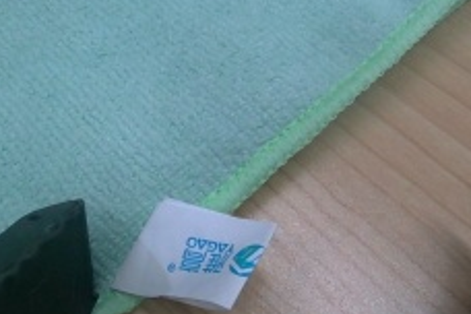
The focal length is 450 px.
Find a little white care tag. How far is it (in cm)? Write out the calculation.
Position in the image: (201, 246)
Opposite edges: (137, 243), (252, 270)
Size in the image = sqrt((252 - 137)^2 + (270 - 243)^2) = 118 px
Actual size: about 2.7 cm
Depth = focal length * actual size / size in the image = 450 * 2.7 / 118 = 10.3 cm
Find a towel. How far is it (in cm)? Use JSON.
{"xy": [118, 77], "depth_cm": 12.6}
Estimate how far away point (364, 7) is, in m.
0.133
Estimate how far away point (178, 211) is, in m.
0.102
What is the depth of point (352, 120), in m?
0.119
